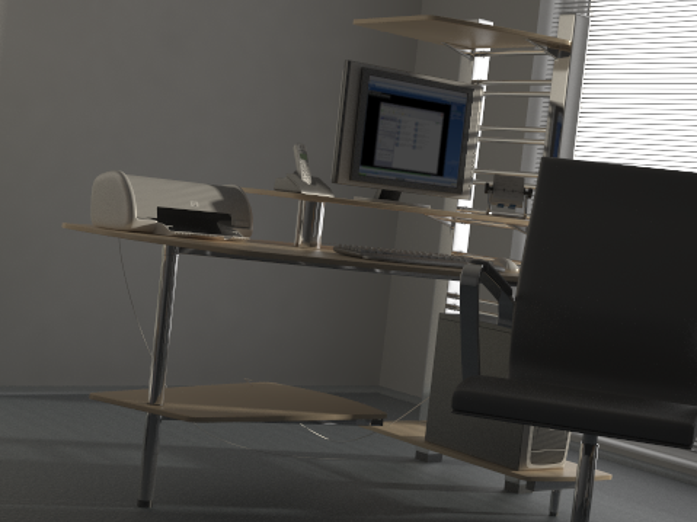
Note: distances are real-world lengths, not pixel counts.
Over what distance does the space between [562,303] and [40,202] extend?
8.93ft

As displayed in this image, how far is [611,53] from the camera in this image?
17.5 feet

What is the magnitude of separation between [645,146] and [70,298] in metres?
2.37

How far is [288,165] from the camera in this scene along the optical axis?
18.9 ft

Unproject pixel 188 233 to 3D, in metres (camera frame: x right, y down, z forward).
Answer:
(-0.43, -0.07, 3.57)

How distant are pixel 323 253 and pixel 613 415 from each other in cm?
128

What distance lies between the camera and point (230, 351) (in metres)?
5.67

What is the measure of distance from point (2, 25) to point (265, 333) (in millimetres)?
1707

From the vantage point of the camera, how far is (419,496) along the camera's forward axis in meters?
3.99

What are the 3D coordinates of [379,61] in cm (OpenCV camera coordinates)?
(14, -92, 598)

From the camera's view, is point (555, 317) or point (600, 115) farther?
point (600, 115)

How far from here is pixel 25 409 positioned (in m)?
4.81

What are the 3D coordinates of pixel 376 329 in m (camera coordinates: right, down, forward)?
(0.13, 0.32, 6.13)

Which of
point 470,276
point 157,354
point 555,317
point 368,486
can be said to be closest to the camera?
point 470,276

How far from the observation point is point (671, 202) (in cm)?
299

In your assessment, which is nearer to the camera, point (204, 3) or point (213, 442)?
point (213, 442)

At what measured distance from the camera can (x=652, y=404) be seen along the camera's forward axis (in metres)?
2.53

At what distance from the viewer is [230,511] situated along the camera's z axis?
3.58 m

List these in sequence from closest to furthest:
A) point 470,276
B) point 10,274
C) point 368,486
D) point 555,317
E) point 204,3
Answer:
point 470,276 < point 555,317 < point 368,486 < point 10,274 < point 204,3

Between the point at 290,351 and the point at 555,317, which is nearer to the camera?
the point at 555,317

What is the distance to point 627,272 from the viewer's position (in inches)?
117

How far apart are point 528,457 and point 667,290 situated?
3.49 feet

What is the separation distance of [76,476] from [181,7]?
227 centimetres
